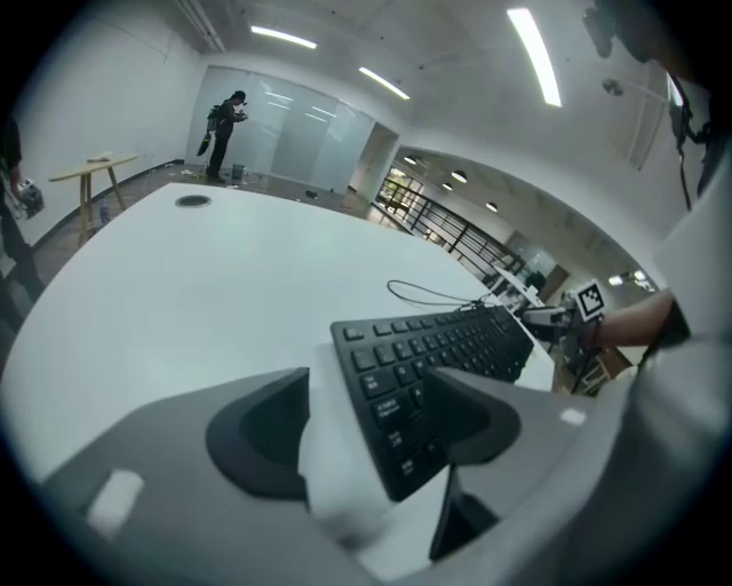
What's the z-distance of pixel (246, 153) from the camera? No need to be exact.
approximately 292 centimetres
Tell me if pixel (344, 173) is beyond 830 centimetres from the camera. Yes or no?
no
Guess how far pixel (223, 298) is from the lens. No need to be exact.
approximately 13 centimetres
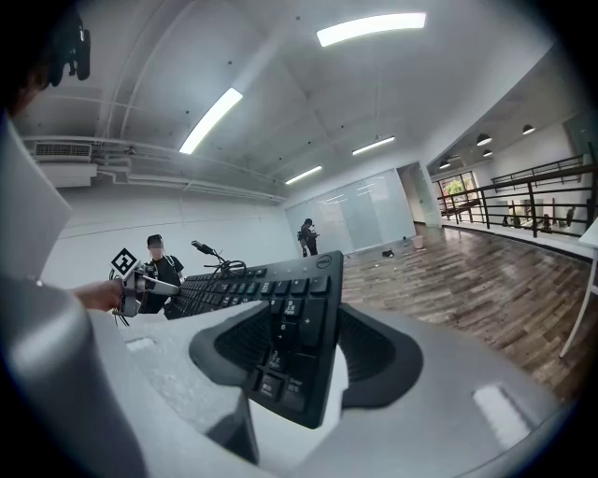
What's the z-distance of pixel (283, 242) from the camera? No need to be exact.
approximately 535 centimetres
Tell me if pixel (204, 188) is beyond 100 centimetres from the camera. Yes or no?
yes
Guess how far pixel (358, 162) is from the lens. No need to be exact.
approximately 447 centimetres
